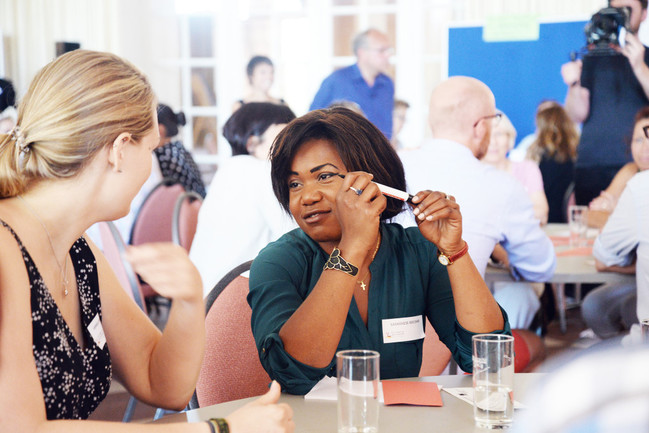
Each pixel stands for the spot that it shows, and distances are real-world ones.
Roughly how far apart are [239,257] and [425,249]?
4.59 ft

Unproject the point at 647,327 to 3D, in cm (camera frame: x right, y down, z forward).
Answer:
(55, 19, 121)

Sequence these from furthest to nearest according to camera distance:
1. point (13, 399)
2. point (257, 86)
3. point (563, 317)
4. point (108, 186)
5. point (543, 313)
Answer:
point (257, 86) > point (563, 317) > point (543, 313) > point (108, 186) > point (13, 399)

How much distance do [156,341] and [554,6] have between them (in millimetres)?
6156

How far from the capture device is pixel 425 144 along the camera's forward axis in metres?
2.81

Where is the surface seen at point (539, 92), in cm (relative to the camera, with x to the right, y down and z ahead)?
(180, -104, 595)

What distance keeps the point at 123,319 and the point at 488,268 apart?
6.09ft

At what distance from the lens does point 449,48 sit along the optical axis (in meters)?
5.96

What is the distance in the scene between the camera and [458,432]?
1109 mm

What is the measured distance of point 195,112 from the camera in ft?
24.8

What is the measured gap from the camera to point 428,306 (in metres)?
1.64

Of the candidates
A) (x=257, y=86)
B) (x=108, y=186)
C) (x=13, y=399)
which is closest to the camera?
(x=13, y=399)

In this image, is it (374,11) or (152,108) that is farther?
(374,11)

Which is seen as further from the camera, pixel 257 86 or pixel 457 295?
pixel 257 86

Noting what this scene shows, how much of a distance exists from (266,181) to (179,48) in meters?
5.18

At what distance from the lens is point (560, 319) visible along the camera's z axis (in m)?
5.03

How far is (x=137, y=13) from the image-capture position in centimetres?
756

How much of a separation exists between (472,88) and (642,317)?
42.8 inches

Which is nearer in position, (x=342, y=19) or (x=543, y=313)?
(x=543, y=313)

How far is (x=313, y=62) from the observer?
7.28 m

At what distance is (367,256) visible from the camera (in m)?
1.60

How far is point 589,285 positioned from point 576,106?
4.76ft

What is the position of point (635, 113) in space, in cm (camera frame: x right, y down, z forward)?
(233, -77, 530)
